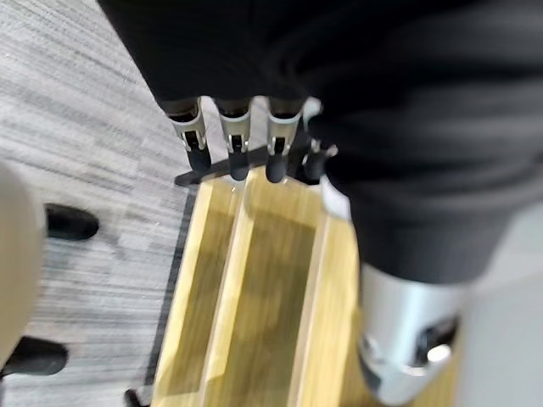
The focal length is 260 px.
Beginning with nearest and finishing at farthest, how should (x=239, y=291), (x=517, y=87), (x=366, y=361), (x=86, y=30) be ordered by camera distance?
(x=517, y=87) < (x=366, y=361) < (x=239, y=291) < (x=86, y=30)

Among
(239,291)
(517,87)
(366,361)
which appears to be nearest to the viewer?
(517,87)

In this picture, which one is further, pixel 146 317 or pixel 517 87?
pixel 146 317

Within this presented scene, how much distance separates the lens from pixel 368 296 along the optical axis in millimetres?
70

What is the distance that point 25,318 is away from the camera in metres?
0.151

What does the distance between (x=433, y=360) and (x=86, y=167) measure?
63.7 cm

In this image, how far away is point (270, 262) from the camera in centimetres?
45.8

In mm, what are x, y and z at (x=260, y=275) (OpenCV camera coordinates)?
(-31, 95, 446)

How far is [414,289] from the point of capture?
61 millimetres

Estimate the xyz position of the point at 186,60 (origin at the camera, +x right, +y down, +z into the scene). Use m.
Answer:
(-0.024, -0.041, 0.068)

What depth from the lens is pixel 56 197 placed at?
0.498m

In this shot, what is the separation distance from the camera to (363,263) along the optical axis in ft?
0.226

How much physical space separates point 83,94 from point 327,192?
543 millimetres

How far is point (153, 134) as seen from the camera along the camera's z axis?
597 millimetres

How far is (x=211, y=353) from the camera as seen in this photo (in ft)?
1.326

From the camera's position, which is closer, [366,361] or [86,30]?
[366,361]

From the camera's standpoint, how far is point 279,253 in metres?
0.469

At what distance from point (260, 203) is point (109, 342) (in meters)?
0.443

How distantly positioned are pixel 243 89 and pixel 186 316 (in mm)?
559

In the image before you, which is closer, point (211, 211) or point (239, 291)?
point (239, 291)

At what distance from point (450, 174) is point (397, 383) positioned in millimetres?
66

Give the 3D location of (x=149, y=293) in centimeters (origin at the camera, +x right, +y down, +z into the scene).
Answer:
(-29.1, 16.8, 59.8)
